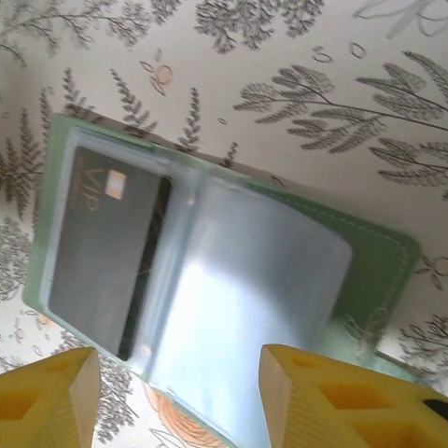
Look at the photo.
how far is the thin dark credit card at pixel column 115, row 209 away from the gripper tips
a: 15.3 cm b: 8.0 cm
b: 8.0 cm

